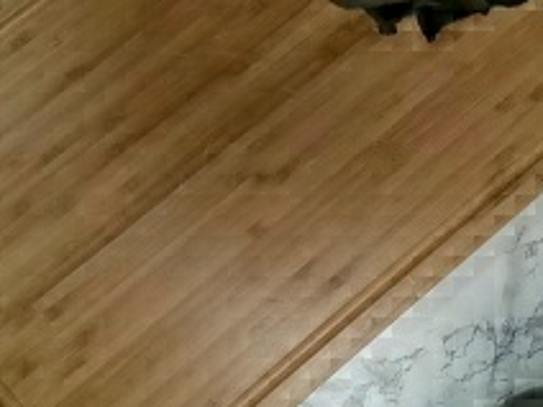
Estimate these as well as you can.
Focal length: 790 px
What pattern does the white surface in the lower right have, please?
Grey marble-like veins
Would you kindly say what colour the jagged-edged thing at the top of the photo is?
Very dark, nearly black
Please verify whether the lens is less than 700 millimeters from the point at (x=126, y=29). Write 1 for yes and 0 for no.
1
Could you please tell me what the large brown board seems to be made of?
Bamboo or wood
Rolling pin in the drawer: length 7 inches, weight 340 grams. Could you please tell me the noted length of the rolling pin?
7 inches
